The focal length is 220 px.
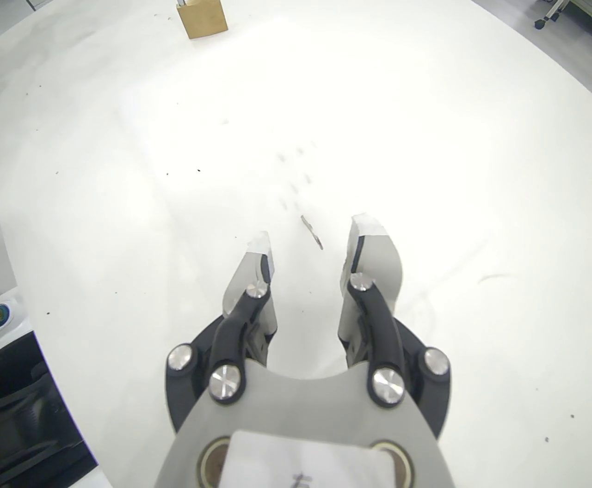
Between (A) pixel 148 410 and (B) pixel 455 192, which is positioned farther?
(B) pixel 455 192

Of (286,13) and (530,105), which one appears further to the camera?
(286,13)

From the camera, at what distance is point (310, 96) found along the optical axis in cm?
19.9

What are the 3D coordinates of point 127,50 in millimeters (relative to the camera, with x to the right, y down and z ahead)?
(-202, -216, 231)

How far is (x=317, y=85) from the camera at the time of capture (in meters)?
0.204

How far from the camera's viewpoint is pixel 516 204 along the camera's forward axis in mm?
169

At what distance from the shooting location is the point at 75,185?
0.183 metres

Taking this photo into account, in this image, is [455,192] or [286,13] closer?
[455,192]

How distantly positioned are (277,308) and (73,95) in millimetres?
320

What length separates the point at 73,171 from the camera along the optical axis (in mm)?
187

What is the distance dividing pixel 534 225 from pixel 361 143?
151 mm

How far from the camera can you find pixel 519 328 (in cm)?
14.3

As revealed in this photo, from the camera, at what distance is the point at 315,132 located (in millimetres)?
186

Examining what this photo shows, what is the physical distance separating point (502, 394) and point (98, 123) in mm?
401

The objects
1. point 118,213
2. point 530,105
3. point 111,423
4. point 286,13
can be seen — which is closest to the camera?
point 111,423

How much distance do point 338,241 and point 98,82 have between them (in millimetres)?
311

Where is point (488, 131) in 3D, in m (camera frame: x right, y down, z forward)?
(0.171, -0.094, 0.191)

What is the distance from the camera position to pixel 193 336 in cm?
14.3

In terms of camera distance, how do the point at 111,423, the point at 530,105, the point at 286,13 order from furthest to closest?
the point at 286,13, the point at 530,105, the point at 111,423

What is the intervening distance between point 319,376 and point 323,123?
0.634 ft

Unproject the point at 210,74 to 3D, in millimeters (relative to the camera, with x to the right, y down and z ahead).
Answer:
(-89, -162, 212)

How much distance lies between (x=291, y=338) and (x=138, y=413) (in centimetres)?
11.3

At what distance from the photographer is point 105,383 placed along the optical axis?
138 millimetres
